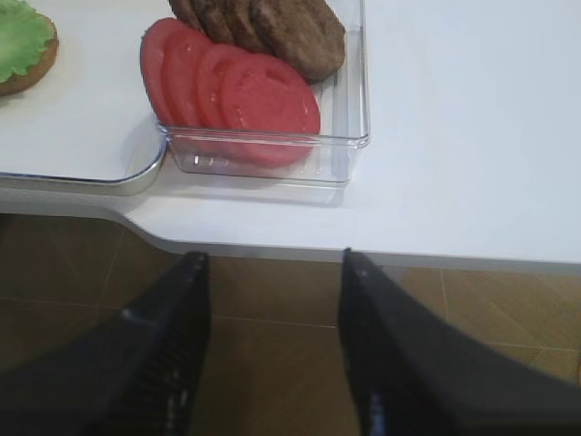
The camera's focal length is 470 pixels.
the patties near (275,11) separation from fingertips - 0.277m
